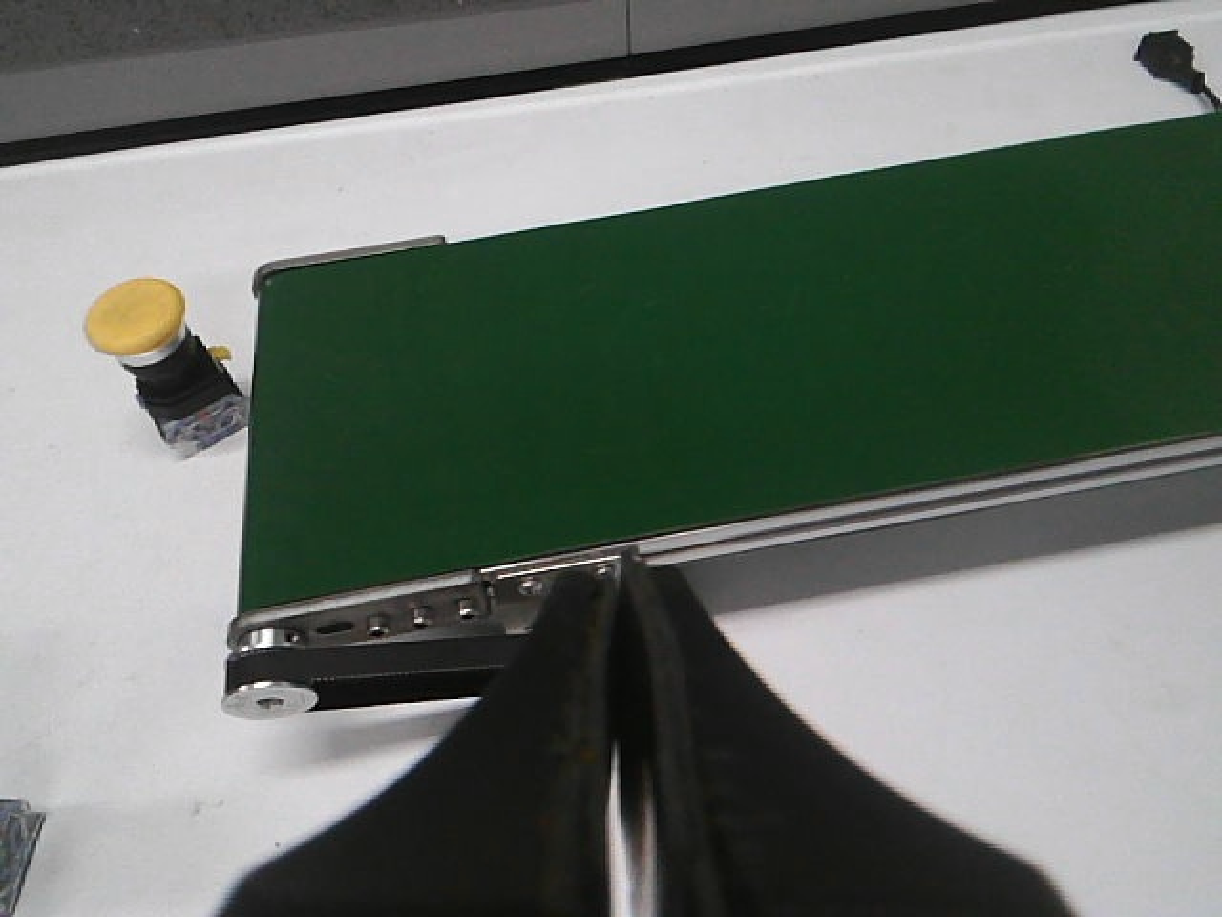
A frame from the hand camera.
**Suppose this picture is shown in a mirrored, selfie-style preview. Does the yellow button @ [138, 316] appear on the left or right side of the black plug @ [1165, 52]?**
right

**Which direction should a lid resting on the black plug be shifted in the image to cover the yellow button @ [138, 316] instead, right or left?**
left

